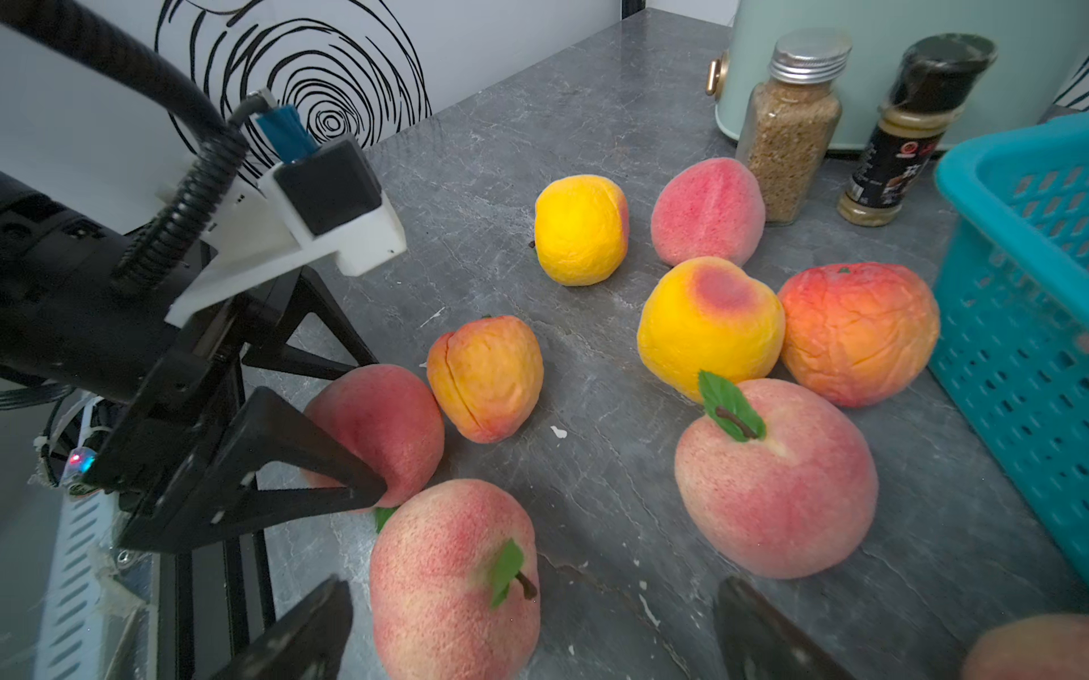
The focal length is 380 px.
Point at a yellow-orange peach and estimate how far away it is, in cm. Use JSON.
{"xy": [485, 364], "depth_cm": 20.9}
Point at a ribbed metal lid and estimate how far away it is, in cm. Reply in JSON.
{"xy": [811, 52], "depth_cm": 23.1}
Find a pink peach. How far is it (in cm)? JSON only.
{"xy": [709, 208], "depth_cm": 24.5}
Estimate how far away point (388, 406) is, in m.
0.20
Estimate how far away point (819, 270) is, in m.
0.21
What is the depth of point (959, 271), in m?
0.19
